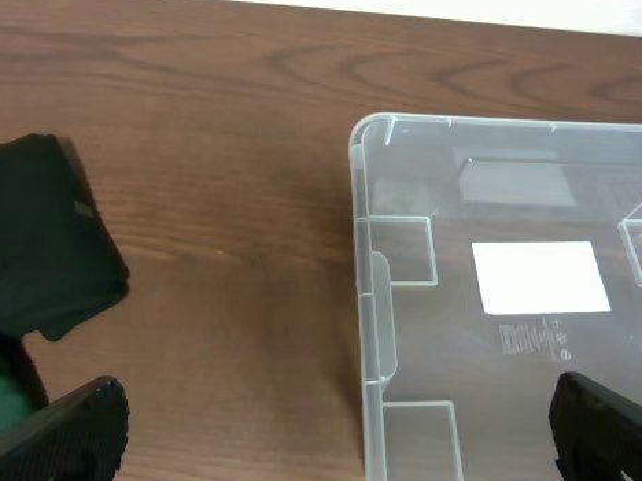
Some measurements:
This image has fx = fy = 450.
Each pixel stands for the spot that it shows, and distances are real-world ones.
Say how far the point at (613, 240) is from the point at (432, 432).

26.4 centimetres.

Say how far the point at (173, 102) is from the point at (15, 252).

22.0 centimetres.

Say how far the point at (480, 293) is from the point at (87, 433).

37.1 centimetres.

